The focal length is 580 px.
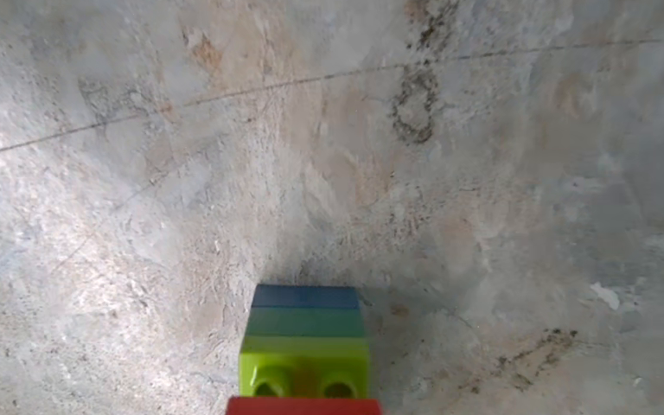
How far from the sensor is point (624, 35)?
17.5 centimetres

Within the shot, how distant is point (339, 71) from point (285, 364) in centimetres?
7.8

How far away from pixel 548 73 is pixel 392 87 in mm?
45

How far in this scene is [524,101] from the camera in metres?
0.176

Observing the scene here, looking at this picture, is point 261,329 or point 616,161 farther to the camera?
point 616,161

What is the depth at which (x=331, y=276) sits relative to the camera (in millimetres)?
182

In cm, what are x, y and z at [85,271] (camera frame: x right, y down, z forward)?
(-7.7, 1.9, 17.5)

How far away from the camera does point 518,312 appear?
0.621 ft

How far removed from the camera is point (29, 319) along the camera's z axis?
17.7cm

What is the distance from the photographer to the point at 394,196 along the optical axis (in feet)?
0.586

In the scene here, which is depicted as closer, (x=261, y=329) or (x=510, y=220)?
(x=261, y=329)

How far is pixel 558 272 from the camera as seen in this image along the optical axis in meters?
0.188

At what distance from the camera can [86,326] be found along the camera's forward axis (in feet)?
0.588

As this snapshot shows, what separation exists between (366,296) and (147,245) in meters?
0.070

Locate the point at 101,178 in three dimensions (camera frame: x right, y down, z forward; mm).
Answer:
(-68, -7, 170)

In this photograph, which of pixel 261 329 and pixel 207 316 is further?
pixel 207 316

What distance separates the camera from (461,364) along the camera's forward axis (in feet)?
0.629

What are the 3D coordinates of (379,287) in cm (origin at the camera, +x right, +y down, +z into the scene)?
(1.5, 2.4, 18.4)

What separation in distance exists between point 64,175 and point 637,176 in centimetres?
17.1

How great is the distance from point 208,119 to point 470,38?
3.02 inches
